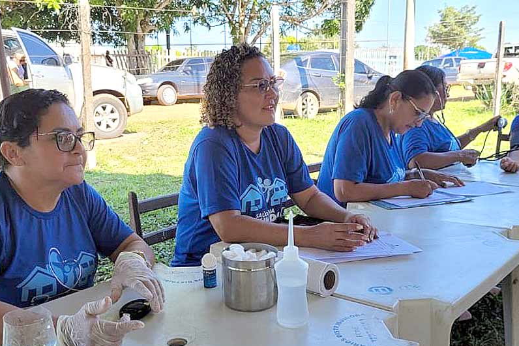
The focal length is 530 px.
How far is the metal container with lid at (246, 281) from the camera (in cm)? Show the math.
Endpoints: (250, 242), (250, 312)
True size ≈ 15.8 cm
Size in the image = 312 − 242 = 70 px
Depth = focal length × true size / size in the image = 530 × 15.8 / 70 = 119.6 cm
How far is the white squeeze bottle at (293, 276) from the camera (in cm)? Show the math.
Endpoints: (290, 210), (290, 328)
True size ≈ 24.9 cm
Size in the image = 328 − 210 = 118 px
Depth = focal length × true size / size in the image = 530 × 24.9 / 118 = 111.8 cm
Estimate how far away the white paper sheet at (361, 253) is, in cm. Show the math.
Endpoints: (300, 255), (408, 242)
True size ≈ 32.7 cm
Size in the image = √((408 − 300)² + (255 − 242)²) = 109 px
Depth = focal length × true size / size in the image = 530 × 32.7 / 109 = 159.0 cm
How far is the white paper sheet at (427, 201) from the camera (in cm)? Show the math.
Endpoints: (376, 205), (464, 196)
True size ≈ 37.8 cm
Size in the image = √((464 − 376)² + (205 − 196)²) = 88 px
Depth = focal length × true size / size in the image = 530 × 37.8 / 88 = 227.7 cm
